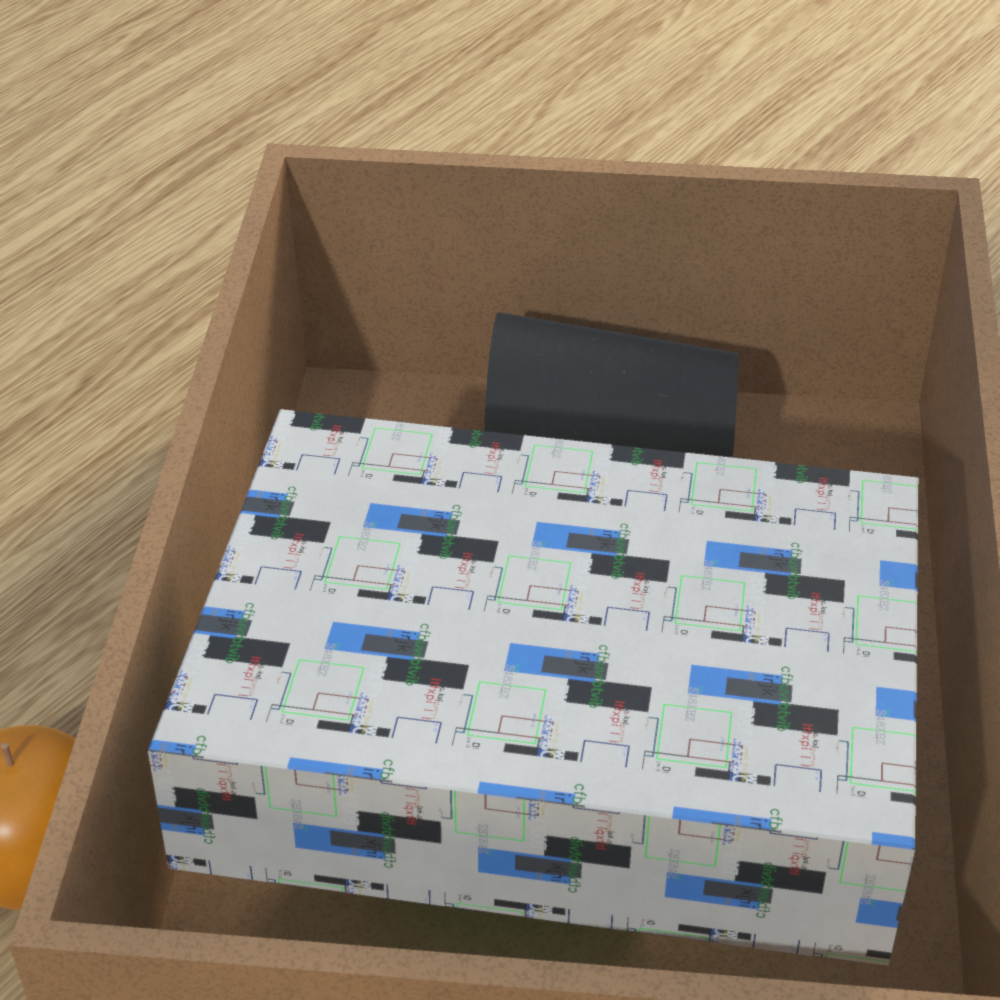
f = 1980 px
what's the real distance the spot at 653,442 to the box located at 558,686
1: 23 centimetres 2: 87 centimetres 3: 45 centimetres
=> 1
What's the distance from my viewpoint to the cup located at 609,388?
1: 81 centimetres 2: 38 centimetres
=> 1
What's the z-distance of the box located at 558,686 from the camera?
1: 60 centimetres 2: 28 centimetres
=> 1
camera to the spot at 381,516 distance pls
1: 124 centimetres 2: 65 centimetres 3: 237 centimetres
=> 2
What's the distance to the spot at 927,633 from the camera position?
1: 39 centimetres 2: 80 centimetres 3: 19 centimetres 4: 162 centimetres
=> 2
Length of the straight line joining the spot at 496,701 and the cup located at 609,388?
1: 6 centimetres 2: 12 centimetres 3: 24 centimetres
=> 3
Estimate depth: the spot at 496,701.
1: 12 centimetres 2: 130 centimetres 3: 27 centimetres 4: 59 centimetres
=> 4
